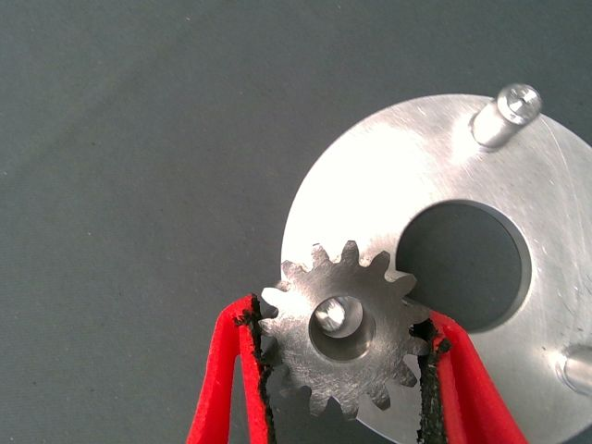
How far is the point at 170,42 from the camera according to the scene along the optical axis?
0.158 metres

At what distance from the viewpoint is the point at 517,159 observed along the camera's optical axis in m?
0.134

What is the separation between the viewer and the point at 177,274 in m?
0.145

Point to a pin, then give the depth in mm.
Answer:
(330, 315), 89 mm

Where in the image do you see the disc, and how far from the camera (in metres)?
(435, 185), 0.135 metres

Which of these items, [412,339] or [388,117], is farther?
[388,117]

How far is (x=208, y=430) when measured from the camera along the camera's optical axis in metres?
0.065

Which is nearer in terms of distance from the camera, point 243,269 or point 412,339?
point 412,339

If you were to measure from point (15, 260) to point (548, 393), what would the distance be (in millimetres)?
213

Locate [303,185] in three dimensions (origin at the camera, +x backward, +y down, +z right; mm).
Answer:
(-138, -15, 1)

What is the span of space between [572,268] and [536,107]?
0.061 m

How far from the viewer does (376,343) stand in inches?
3.15

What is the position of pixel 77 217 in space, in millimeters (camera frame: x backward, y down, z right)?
(-150, -3, -95)

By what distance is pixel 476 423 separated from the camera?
67 mm

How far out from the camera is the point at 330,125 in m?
0.149

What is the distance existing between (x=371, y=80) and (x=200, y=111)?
0.074 m

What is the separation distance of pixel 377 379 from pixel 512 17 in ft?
0.526

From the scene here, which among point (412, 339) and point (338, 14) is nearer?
point (412, 339)

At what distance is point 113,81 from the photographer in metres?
0.157
